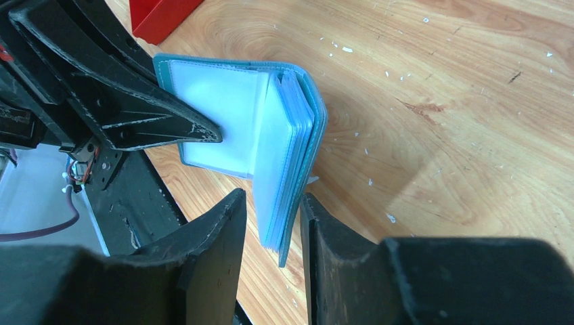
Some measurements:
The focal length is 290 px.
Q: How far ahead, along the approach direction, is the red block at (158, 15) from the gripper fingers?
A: Looks like 10.0 inches.
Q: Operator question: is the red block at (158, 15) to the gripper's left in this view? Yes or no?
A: Yes.
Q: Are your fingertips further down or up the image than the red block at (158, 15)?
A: In the image, the fingertips appear further down.
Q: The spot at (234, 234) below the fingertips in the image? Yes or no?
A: Yes.
